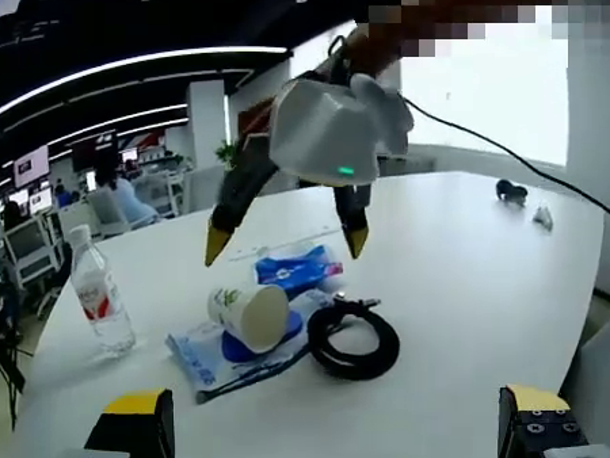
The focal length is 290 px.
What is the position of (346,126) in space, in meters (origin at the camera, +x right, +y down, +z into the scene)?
(0.024, -0.063, 0.167)

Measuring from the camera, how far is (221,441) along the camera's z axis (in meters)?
0.193

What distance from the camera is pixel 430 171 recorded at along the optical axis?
266.7 cm

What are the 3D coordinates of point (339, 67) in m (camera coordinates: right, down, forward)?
(0.027, -0.145, 0.224)

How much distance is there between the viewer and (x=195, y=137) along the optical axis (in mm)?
5483

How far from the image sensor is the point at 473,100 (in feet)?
7.032

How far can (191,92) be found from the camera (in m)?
5.267

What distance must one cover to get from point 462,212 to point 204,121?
19.032 ft

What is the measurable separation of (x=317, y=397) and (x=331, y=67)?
305 millimetres

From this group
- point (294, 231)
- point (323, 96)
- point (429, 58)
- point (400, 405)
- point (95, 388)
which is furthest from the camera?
point (429, 58)

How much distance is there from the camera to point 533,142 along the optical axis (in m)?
1.747

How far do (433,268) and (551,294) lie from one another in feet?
0.746

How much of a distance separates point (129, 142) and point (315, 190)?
21.781ft

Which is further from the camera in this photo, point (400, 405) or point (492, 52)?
point (492, 52)

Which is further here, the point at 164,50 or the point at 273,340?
the point at 164,50

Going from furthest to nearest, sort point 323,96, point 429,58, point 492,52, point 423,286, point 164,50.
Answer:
point 164,50 > point 429,58 > point 492,52 > point 423,286 > point 323,96

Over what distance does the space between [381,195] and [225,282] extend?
2.502 feet

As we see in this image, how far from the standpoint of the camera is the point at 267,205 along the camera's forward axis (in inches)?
41.88

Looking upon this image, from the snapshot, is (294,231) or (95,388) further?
(294,231)

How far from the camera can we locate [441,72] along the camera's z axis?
234.3cm

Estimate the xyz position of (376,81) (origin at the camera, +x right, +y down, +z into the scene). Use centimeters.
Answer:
(4.2, -9.5, 16.1)

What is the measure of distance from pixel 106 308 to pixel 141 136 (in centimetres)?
723.1

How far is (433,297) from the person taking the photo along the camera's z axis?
38.5 centimetres
